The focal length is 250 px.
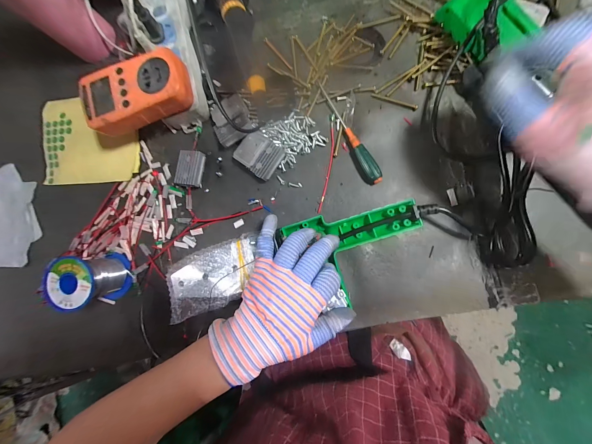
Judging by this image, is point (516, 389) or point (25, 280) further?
point (516, 389)

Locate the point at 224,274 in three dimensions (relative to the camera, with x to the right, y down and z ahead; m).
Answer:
(-0.086, 0.063, 0.300)

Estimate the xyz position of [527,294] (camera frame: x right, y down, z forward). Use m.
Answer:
(0.259, 0.081, 0.281)

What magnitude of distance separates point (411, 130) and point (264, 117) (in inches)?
7.20

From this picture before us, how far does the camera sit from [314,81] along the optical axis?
32.3cm

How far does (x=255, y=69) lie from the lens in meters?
0.330

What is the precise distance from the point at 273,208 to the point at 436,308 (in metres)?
0.229

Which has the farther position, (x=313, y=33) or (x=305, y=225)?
(x=313, y=33)

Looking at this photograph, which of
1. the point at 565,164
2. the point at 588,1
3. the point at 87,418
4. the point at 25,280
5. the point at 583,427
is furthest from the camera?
the point at 583,427

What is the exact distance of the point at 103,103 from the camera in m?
0.296

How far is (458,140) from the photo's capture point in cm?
29.6

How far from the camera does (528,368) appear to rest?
3.127 ft

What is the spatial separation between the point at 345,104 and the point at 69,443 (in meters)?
0.455

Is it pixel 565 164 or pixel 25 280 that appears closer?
pixel 565 164

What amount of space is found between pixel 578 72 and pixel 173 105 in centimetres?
35.9

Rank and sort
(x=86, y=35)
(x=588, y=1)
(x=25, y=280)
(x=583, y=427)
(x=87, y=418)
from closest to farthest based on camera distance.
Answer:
(x=87, y=418) → (x=588, y=1) → (x=86, y=35) → (x=25, y=280) → (x=583, y=427)

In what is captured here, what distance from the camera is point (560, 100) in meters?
0.169

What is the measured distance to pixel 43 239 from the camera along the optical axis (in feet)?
1.341

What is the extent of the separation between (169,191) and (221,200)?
78 millimetres

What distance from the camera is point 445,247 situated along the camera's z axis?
296 millimetres

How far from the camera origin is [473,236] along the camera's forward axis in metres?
0.289

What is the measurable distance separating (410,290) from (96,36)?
543mm

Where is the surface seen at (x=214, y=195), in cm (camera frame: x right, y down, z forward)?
(-11.0, -3.6, 33.8)
